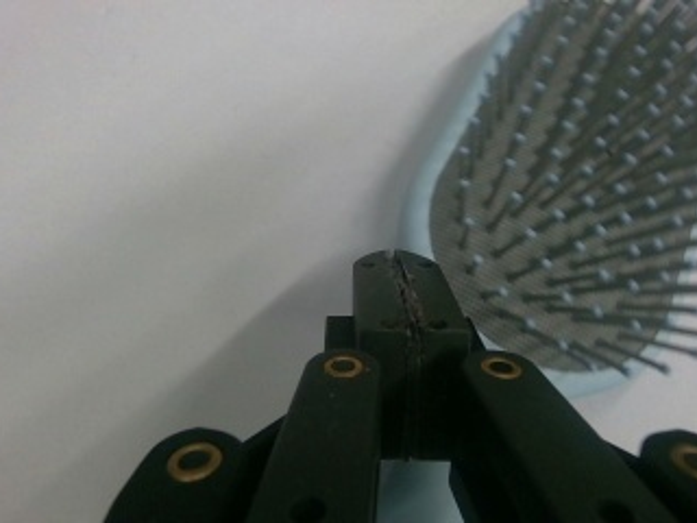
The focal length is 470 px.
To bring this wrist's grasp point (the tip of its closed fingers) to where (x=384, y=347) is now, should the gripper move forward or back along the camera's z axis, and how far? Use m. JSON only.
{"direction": "back", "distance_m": 0.034}

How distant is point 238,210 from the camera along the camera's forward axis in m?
0.130

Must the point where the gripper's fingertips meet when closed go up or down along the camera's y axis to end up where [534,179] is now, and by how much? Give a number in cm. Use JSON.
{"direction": "up", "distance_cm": 2.9}

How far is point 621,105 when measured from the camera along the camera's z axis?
0.139 m

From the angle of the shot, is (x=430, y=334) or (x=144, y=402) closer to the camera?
(x=430, y=334)

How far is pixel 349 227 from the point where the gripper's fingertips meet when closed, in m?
0.025

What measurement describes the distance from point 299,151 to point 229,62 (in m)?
0.038

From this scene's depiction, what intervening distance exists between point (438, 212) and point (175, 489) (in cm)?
8.4

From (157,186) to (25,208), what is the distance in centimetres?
3.5

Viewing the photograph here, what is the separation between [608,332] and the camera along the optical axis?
10.5 cm

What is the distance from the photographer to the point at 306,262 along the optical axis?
0.126m

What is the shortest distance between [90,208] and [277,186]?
0.166 feet

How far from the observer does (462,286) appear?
0.112 m

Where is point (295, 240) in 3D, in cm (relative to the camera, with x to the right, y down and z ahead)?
(-1.4, -0.6, 12.8)

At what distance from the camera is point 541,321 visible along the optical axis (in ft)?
0.355

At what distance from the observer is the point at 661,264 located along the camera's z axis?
0.378 ft

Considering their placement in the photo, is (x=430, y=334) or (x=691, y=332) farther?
(x=691, y=332)

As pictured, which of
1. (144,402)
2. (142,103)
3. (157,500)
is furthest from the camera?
(142,103)

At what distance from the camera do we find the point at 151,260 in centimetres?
12.4

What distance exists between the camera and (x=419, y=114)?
5.61 inches

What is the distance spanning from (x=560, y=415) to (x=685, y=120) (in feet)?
0.399

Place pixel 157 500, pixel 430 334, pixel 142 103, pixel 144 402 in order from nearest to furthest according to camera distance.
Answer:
pixel 157 500 → pixel 430 334 → pixel 144 402 → pixel 142 103

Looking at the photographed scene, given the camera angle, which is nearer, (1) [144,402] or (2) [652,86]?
(1) [144,402]

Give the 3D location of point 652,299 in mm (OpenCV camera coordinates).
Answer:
(70, 9, 109)

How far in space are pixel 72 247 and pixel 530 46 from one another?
14.4 cm

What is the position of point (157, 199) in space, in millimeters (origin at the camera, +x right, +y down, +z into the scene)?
(-52, -17, 130)

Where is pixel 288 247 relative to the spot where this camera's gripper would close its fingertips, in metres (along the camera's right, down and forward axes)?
(-0.026, -0.011, 0.014)
